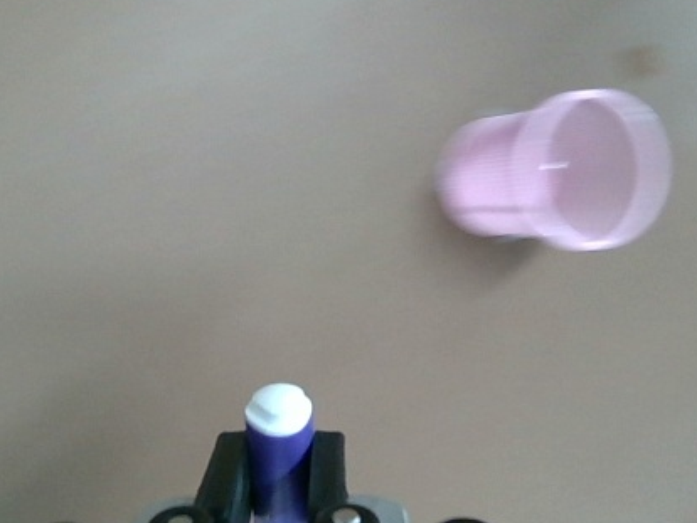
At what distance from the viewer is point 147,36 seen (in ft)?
1.21

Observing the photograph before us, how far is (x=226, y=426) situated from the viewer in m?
0.41

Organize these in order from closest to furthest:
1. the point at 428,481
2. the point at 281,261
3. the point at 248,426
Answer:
1. the point at 248,426
2. the point at 281,261
3. the point at 428,481

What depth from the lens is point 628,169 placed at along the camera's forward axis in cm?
38.1

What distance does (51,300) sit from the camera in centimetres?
36.6

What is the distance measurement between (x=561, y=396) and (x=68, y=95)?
38.9cm

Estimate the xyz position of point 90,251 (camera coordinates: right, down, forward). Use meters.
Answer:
(-0.149, -0.006, 0.371)

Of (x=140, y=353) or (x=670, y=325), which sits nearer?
(x=140, y=353)

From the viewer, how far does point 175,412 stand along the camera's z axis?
396 millimetres

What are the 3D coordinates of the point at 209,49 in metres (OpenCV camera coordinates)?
(-0.083, -0.127, 0.381)

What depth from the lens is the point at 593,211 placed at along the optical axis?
1.271ft

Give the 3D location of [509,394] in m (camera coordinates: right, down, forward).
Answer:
(0.113, 0.093, 0.471)

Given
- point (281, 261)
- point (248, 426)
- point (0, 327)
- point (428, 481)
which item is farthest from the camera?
point (428, 481)

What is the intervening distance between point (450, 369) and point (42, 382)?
0.26 meters

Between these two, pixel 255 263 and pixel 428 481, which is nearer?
pixel 255 263

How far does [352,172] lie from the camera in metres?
0.42

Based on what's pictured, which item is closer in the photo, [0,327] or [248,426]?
[248,426]

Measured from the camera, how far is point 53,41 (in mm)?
353

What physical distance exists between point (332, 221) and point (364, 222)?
2.2 centimetres

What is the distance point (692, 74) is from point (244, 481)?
493mm

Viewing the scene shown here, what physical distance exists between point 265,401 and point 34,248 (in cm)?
26.5

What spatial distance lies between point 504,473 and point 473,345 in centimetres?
9.7

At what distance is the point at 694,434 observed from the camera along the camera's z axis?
1.741 ft
